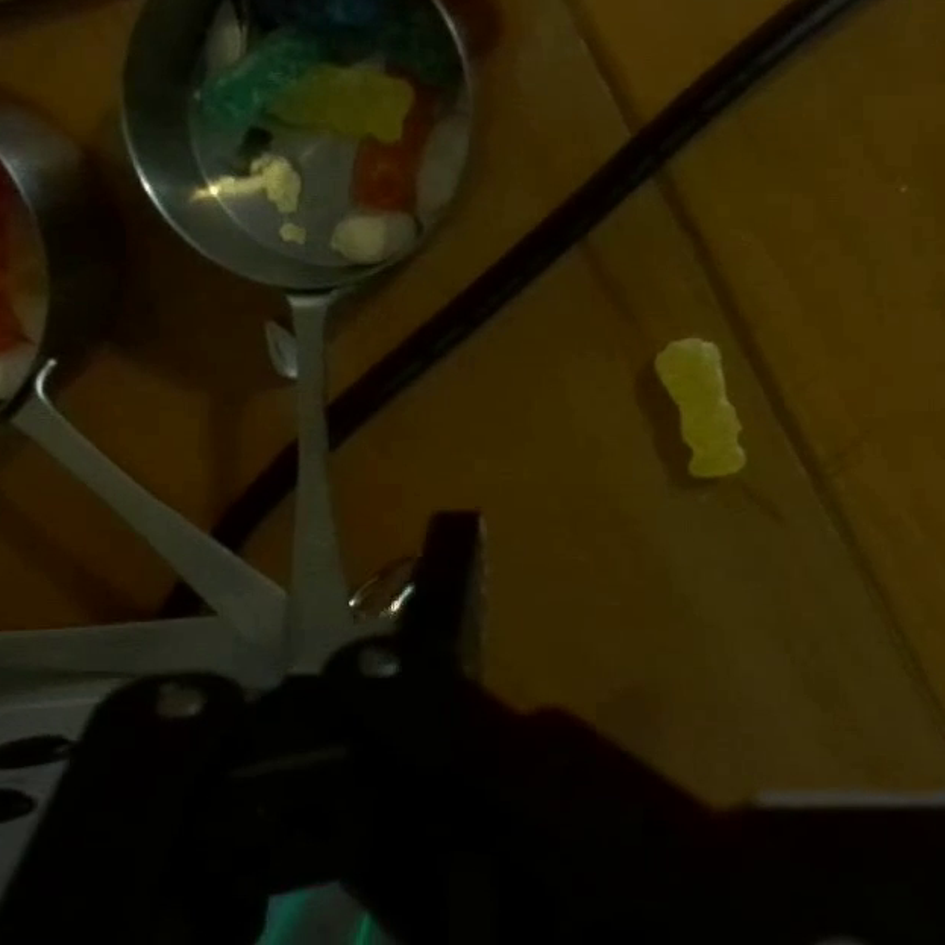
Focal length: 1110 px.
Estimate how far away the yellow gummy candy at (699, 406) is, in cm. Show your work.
True size ≈ 2.9 cm
Endpoints: (681, 340), (720, 476)
Apparent size = sqrt((720 - 681)^2 + (476 - 340)^2) = 141 px
Depth = focal length * true size / apparent size = 1110 * 2.9 / 141 = 22.8 cm
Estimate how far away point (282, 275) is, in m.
0.200
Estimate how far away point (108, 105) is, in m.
0.217
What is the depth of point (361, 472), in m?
0.235
